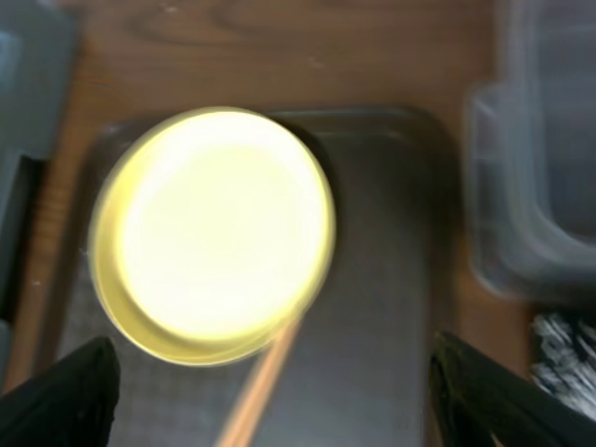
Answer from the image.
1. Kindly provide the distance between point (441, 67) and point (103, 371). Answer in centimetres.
My estimate is 29.5 cm.
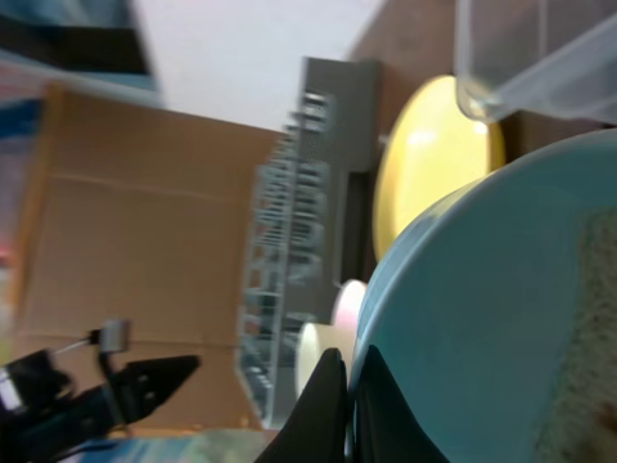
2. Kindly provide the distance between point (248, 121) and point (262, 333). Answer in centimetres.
My estimate is 55.0 cm.
